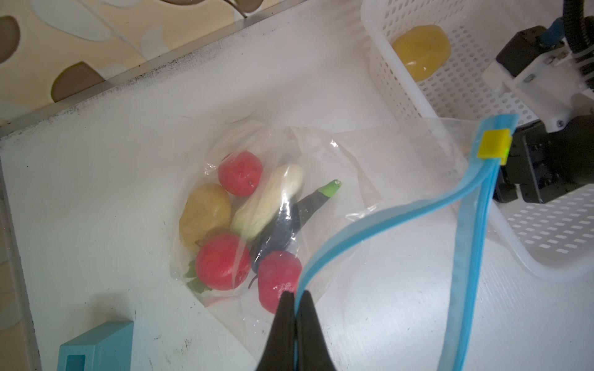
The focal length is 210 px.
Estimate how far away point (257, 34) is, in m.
0.36
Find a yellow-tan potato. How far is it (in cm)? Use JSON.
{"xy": [205, 213], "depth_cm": 26.6}
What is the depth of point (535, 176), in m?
0.19
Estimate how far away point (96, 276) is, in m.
0.31
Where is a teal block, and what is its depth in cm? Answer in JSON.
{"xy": [96, 347], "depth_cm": 24.5}
